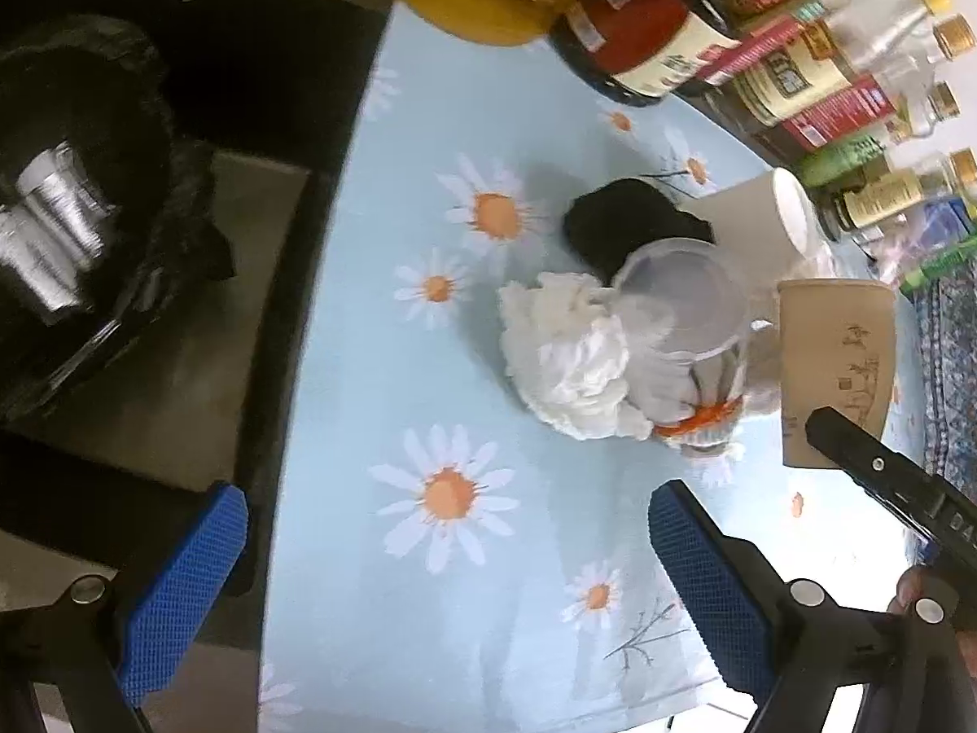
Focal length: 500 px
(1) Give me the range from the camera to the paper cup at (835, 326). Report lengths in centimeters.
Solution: Roughly 18.0 centimeters.
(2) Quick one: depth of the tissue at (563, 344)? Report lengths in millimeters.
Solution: About 192 millimeters from the camera.
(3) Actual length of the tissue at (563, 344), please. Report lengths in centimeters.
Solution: close to 7.9 centimeters
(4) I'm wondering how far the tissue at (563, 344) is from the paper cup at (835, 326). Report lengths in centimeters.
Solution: Around 13.2 centimeters.
